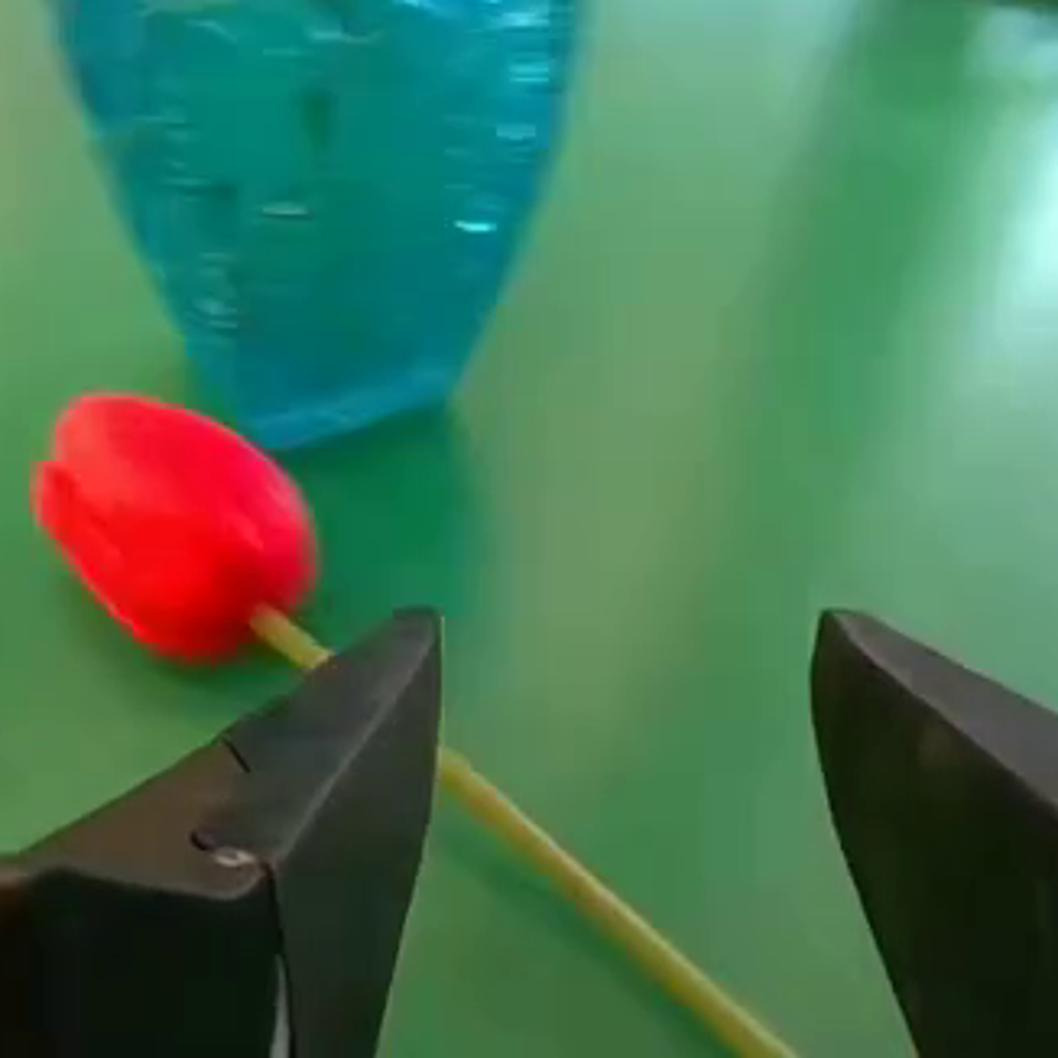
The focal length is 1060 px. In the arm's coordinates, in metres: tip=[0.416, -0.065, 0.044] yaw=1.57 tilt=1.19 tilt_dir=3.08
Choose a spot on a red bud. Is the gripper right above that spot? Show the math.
Red bud: at (176, 524)
Going straight down, the gripper lands at: (519, 935)
Offset right in the image ≈ -0.059 m
Offset up in the image ≈ 0.054 m
Image right, in the arm's axes = (cos(yaw), sin(yaw)) = (cos(1.57), sin(1.57)) = (0.001, 1.000)
Image up, in the arm's axes = (-sin(yaw), cos(yaw)) = (-1.000, 0.001)
Move = offset right × image right + offset up × image up = -0.059 × (0.001, 1.000) + 0.054 × (-1.000, 0.001) = (-0.054, -0.059) m
New position = tip + move = (0.416, -0.065) + (-0.054, -0.059) = (0.362, -0.124) m
Distance to move = √((-0.054)² + (-0.059)²) = 0.080 m
Lined up (within 0.02 m)? 0.080 ≥ 0.02, so no
